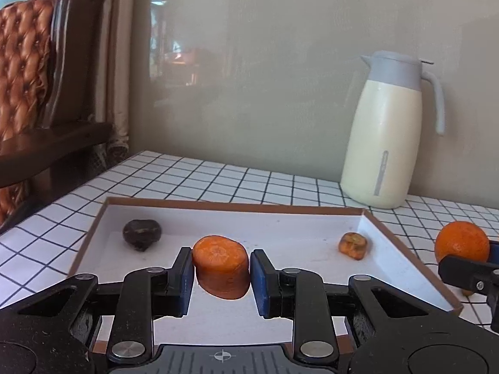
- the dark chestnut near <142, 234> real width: 4.0 cm.
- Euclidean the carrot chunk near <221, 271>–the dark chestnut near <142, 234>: 21.9 cm.
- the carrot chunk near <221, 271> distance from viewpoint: 12.9 cm.
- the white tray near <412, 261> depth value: 29.3 cm.
